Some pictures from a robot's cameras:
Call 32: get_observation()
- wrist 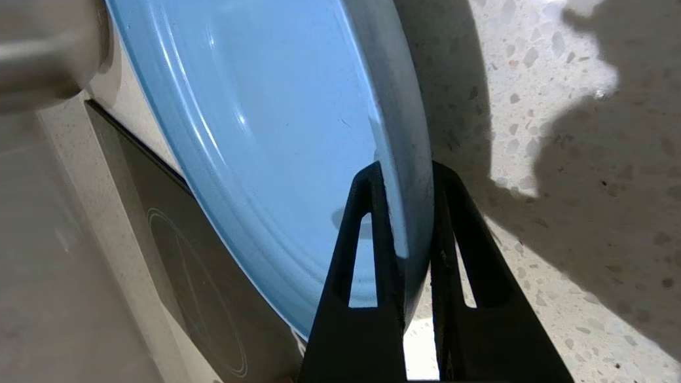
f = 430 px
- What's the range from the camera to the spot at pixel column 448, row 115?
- 13.3cm
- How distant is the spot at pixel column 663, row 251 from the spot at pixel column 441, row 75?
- 7.5cm
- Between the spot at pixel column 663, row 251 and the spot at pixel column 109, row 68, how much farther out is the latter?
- 28.2cm
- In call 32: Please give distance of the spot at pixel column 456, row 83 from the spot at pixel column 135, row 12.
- 18.4cm
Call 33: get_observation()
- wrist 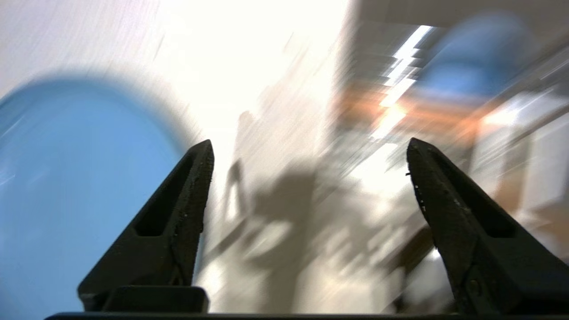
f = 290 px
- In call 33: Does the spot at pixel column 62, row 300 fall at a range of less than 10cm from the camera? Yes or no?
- No
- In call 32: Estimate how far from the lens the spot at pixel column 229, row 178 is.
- 24.2cm
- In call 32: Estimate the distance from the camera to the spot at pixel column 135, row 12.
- 22.9cm
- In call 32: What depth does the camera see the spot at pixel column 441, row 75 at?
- 12.9cm
